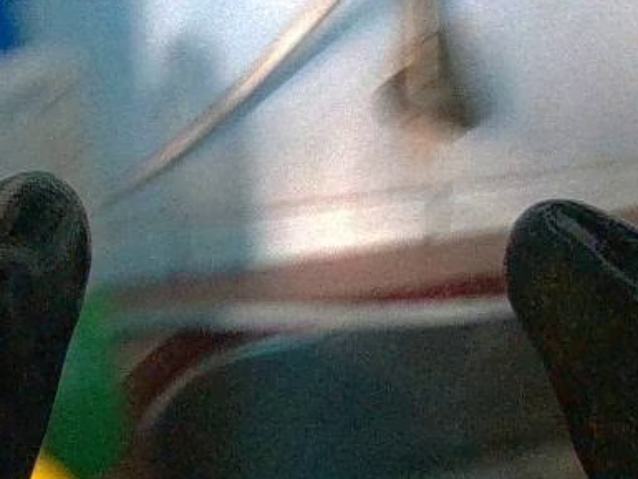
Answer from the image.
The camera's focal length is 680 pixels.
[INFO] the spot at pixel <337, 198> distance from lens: 48.8 centimeters
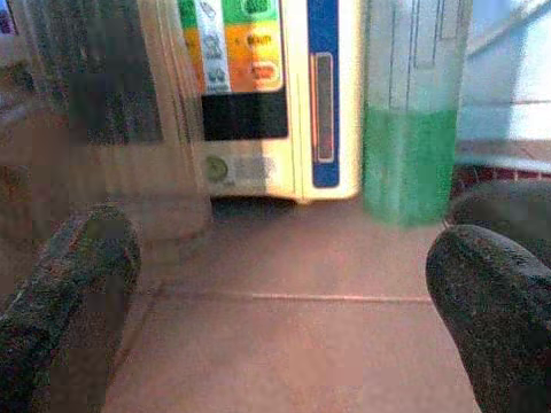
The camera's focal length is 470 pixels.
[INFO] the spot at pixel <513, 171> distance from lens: 42.2 centimeters
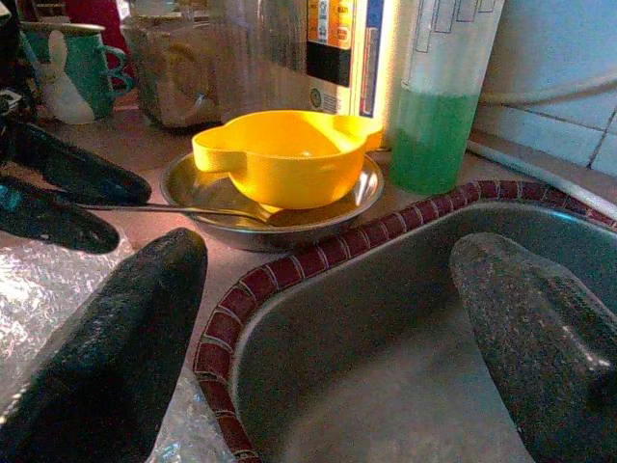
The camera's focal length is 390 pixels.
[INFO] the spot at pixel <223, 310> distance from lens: 22.3 centimeters
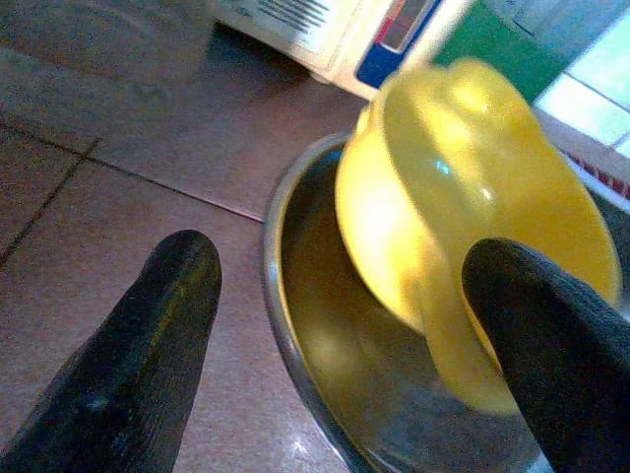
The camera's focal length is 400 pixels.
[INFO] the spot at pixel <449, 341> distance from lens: 10.4 centimeters
